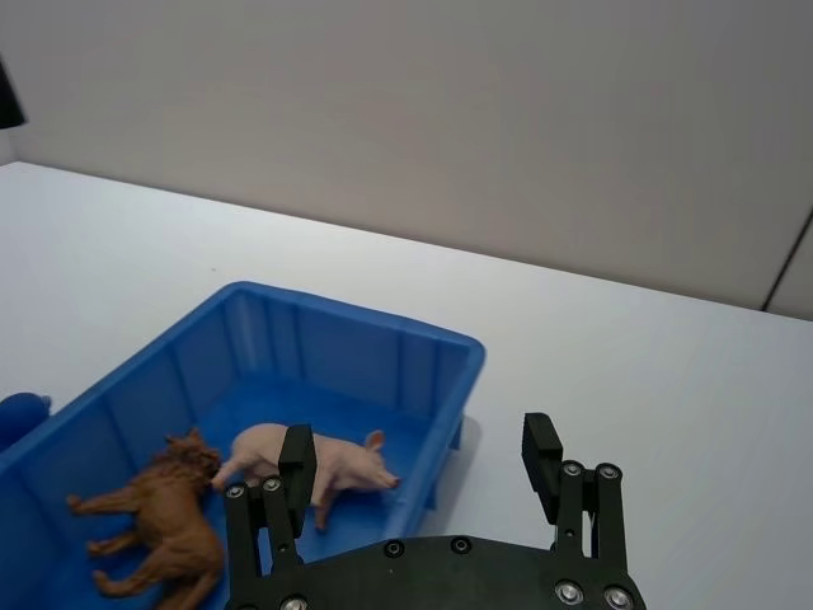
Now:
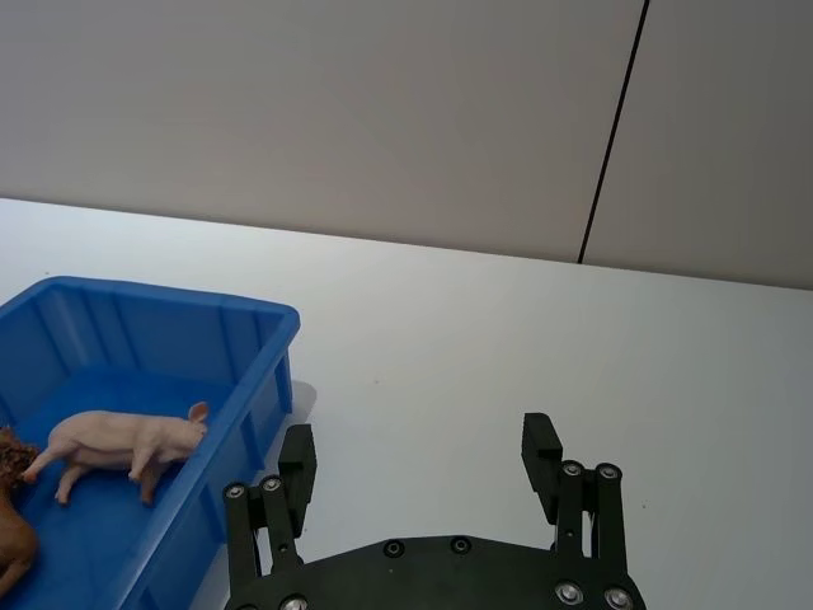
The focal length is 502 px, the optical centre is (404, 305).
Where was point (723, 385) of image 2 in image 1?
out of view
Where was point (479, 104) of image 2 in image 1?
[673, 128]
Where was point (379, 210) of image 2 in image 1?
[538, 233]
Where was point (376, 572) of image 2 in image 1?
on the gripper
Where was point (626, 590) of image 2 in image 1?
on the gripper
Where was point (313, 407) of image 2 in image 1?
[479, 445]
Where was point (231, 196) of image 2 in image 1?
[385, 208]
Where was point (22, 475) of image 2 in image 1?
[210, 482]
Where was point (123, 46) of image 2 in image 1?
[304, 57]
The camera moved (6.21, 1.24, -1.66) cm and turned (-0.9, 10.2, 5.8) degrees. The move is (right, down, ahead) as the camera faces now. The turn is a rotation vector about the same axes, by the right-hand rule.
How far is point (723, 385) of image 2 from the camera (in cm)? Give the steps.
In image 1: out of view, so can't triangulate
Depth by eye ≈ 37.7 cm
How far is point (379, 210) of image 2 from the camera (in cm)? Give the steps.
In image 1: (538, 233)
Lens distortion: small
With the camera's turn undone = (538, 233) rotated by (0.9, -10.2, -5.8) degrees = (438, 219)
Disparity in x = 438 - 379 = 59 px
Pixels from centre = 438 - 404 = 34 px
Depth = (focal length * move right - pixels from centre * move ahead) / disparity = (502 * 6.21 - 34 * (-1.66)) / 59 = (3117.42 - (-56.44)) / 59 = 3173.86 / 59 = 53.8 cm
